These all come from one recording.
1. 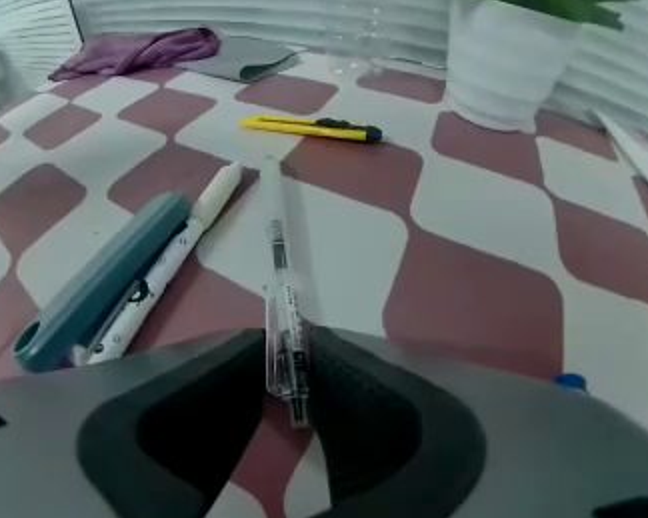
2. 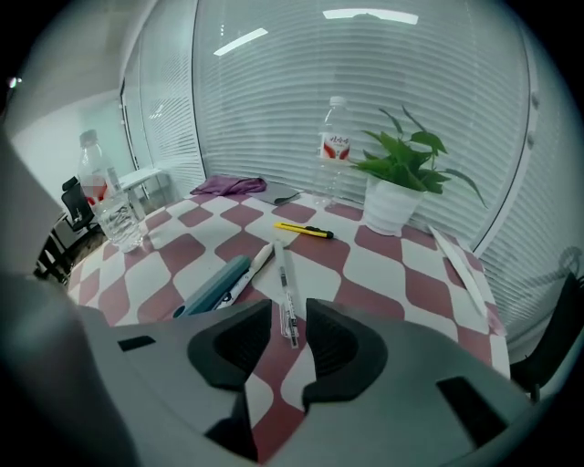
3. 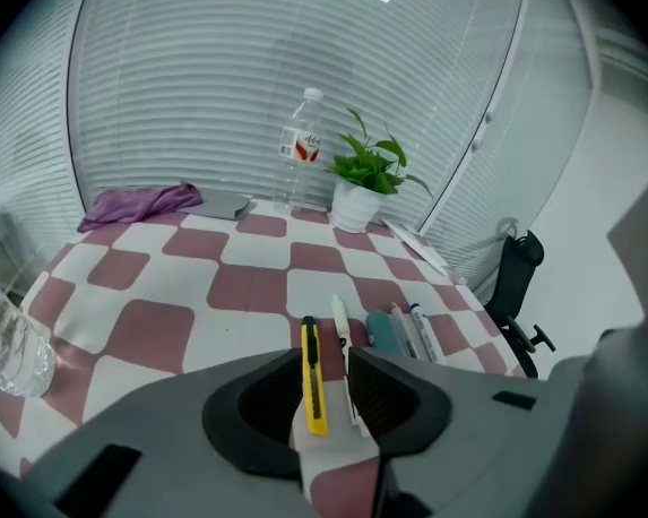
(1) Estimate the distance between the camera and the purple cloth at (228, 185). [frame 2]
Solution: about 360 mm
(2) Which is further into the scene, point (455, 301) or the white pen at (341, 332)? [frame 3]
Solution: point (455, 301)
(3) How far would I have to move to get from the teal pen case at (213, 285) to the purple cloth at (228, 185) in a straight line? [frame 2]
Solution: about 313 mm
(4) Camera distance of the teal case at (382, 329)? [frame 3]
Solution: about 168 mm
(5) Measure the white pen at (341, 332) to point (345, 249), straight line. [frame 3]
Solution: about 165 mm
